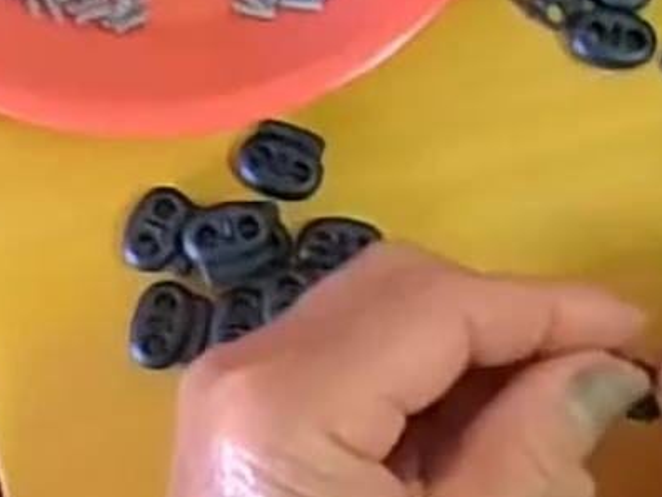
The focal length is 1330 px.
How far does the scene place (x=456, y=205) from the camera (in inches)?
13.56

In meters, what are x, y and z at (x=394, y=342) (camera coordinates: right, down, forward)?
(0.012, 0.018, 0.251)

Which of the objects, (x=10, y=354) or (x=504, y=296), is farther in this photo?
(x=10, y=354)

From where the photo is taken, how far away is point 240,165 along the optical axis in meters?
0.337

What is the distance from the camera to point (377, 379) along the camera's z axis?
248mm

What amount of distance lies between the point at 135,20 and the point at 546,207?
0.116 metres

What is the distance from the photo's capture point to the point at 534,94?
348mm

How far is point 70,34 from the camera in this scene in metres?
0.337

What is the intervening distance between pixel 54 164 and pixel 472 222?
0.108 m

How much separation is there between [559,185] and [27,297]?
0.455 feet

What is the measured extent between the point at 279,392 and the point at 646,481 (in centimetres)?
13.0

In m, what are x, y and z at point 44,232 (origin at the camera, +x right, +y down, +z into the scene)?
(-0.073, -0.004, 0.335)

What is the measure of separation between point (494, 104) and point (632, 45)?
0.038 meters

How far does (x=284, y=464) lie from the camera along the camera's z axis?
0.237 m

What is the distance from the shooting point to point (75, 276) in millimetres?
335

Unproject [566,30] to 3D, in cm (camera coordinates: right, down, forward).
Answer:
(6.1, -5.6, 35.0)

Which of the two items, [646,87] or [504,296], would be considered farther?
[646,87]

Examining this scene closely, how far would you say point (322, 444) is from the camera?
240 millimetres

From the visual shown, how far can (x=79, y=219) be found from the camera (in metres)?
0.336

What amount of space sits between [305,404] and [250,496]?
0.020 metres
